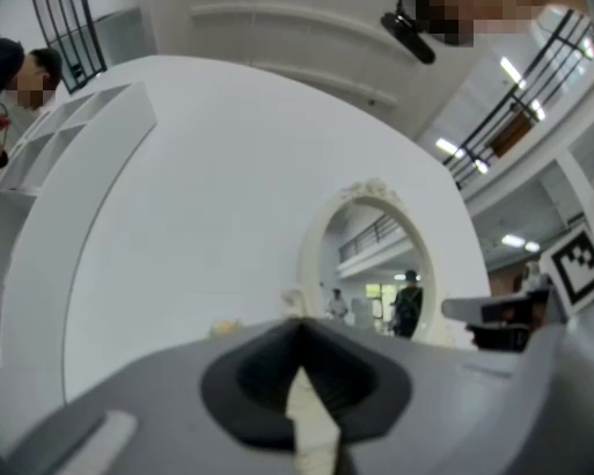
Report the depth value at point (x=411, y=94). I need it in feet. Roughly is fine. The camera depth at point (x=411, y=94) is 11 ft.
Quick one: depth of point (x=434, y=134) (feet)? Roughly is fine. Point (x=434, y=134) lies at roughly 13 ft from the camera.
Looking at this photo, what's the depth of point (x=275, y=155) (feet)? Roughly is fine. The estimated depth of point (x=275, y=155) from the camera is 2 ft.
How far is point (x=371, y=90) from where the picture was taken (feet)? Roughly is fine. From the viewpoint of this photo, point (x=371, y=90) is 11 ft away.
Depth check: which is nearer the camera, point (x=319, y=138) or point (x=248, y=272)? In the depth comparison of point (x=319, y=138) and point (x=248, y=272), the closer one is point (x=248, y=272).
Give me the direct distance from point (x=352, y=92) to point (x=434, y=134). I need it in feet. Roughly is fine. The distance of point (x=352, y=92) from point (x=434, y=134) is about 9 ft.
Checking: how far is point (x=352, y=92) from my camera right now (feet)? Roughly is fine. Point (x=352, y=92) is at a depth of 12 ft.
